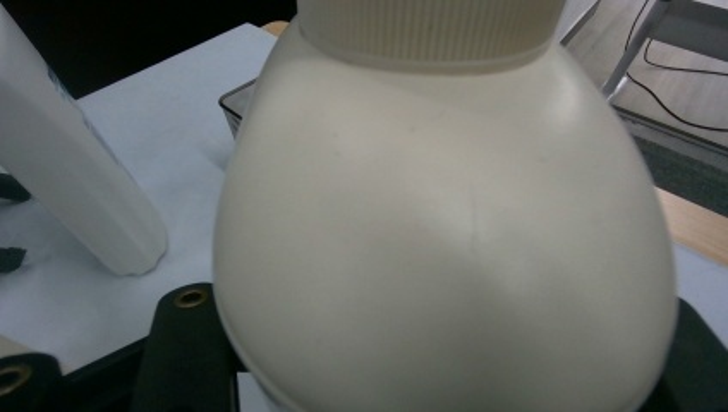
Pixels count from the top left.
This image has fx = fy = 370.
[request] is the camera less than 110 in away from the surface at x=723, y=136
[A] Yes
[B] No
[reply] [A]
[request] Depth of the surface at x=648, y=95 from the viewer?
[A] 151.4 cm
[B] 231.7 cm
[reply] [A]
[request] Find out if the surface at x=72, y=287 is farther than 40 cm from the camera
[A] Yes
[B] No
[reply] [B]
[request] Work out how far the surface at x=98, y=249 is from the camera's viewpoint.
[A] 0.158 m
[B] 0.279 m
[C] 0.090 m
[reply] [B]
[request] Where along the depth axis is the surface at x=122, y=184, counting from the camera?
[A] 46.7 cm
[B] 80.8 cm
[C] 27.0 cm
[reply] [C]
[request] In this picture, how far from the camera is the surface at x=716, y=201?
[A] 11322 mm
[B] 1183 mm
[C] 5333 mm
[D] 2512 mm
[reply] [B]
